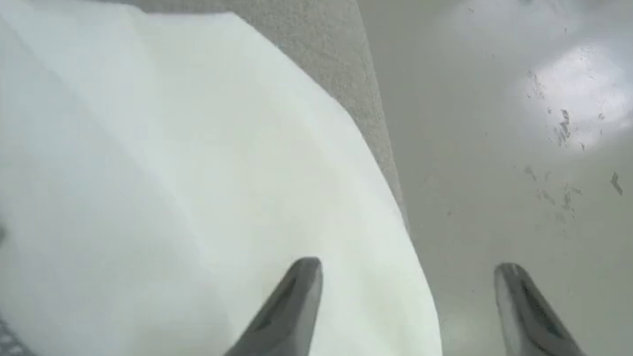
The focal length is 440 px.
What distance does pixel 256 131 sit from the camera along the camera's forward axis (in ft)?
0.598

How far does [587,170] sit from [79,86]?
104.7cm

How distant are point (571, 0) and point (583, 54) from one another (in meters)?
0.165

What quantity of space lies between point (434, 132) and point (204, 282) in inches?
26.29

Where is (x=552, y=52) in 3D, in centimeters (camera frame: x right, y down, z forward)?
(56.1, -30.2, 100.9)

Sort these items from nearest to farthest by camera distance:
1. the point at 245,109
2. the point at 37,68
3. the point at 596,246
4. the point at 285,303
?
the point at 285,303, the point at 37,68, the point at 245,109, the point at 596,246

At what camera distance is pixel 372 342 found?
0.611 feet

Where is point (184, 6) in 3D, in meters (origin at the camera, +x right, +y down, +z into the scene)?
(-0.048, -0.064, 0.183)

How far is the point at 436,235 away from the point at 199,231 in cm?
59.0

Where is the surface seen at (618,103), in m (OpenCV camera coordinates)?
(0.809, -0.207, 1.093)

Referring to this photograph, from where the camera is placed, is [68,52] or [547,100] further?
[547,100]

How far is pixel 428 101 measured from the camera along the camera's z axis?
781mm

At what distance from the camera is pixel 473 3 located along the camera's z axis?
0.922m

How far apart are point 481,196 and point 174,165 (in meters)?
0.696

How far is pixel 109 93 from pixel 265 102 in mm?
54

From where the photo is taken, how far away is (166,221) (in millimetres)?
151

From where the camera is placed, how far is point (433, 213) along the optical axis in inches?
27.74

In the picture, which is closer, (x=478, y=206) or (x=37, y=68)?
(x=37, y=68)

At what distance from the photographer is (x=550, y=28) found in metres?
1.040

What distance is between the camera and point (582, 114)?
3.260ft

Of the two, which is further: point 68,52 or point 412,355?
point 412,355

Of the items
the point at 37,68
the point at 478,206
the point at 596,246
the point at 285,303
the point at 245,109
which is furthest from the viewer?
the point at 596,246

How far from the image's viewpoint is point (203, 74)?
177 millimetres
